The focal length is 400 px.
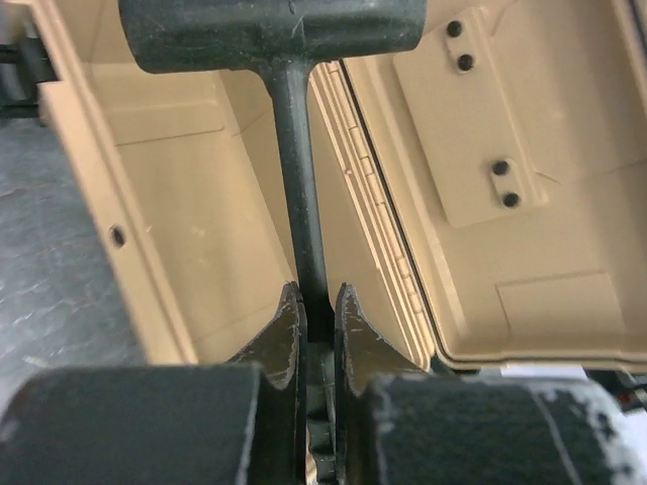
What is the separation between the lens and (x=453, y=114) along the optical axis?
1.142 ft

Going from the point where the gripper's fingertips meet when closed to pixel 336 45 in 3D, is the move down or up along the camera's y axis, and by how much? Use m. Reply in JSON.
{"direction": "up", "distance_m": 0.073}

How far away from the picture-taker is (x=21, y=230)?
0.362 meters

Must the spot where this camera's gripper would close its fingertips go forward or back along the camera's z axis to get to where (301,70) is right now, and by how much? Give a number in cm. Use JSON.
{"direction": "back", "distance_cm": 4.1}

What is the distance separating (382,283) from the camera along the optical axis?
0.406 metres

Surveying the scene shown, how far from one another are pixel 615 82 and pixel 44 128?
1.598ft

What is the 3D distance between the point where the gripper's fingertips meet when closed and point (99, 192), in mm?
184

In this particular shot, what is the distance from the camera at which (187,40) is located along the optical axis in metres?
0.100

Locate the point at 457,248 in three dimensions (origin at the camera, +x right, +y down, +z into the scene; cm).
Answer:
(12.9, 0.4, 39.8)

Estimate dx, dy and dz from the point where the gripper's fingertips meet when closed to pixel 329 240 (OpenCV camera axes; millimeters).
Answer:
(1, -23, 294)

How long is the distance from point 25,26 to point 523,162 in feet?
1.191

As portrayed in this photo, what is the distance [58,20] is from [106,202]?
12.1 centimetres

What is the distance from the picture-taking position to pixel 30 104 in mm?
267

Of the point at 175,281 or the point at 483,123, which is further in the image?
the point at 175,281

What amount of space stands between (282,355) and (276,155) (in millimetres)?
403

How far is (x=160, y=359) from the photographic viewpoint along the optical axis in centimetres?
26.1

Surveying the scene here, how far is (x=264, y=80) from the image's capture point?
4.32 inches

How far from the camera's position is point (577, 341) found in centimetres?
33.2

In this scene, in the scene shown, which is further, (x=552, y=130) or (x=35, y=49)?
(x=552, y=130)

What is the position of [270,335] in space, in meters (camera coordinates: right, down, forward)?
(-0.014, 0.022, 0.095)

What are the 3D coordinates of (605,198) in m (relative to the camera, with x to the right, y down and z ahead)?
(0.201, -0.033, 0.287)

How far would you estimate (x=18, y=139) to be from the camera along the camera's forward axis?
37.1 cm

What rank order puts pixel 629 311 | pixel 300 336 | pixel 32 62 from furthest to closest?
1. pixel 629 311
2. pixel 32 62
3. pixel 300 336

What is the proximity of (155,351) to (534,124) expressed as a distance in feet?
1.058

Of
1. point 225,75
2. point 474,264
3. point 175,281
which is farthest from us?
point 225,75

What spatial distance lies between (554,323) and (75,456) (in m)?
0.391

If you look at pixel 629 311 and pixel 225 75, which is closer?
pixel 629 311
